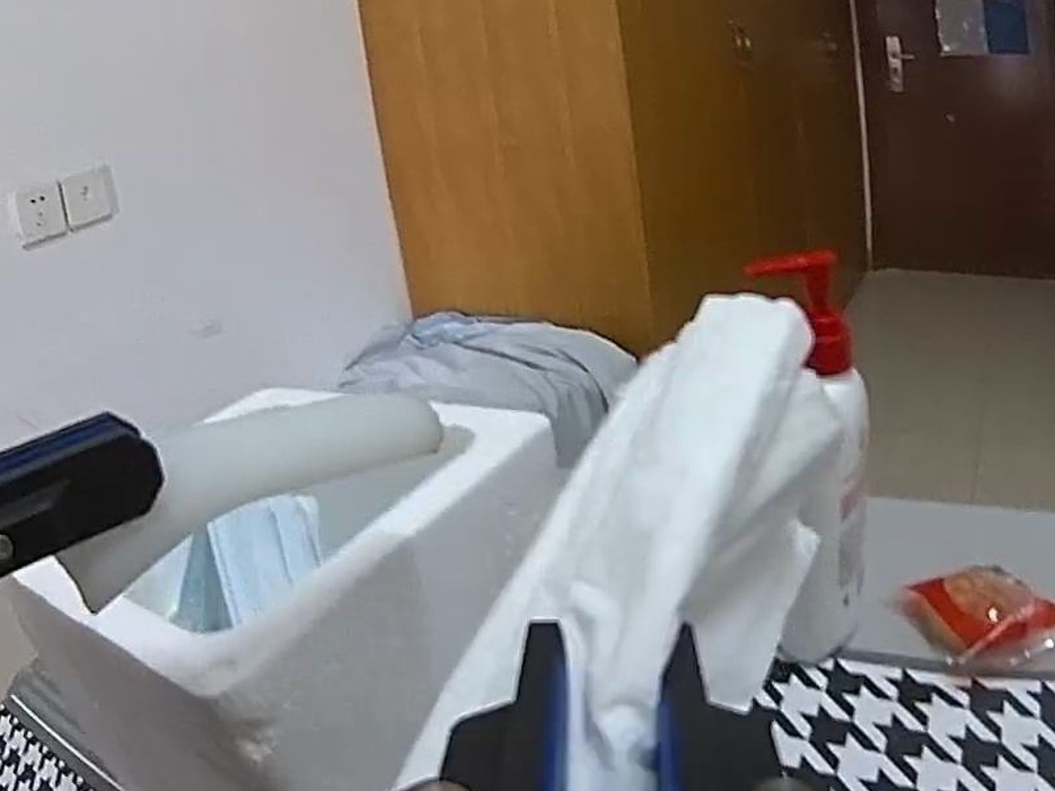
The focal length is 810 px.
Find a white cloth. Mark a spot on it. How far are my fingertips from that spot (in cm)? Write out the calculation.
Where the fingertips would meet: pixel (613, 660), depth ≈ 12.9 cm
White cloth: pixel (674, 526), depth ≈ 11.5 cm
Forward = object depth - fingertip depth = 11.5 - 12.9 = -1.4 cm
Right of the fingertips ≈ 0.9 cm
Down from the fingertips ≈ -2.4 cm
Total distance = √(forward² + right² + down²) = √((-1.4)² + 0.9² + (-2.4)²) = 2.9 cm
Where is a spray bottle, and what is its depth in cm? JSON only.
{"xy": [828, 609], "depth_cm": 37.4}
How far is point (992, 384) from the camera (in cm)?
240.9
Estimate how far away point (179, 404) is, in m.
1.238
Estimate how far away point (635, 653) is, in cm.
10.5
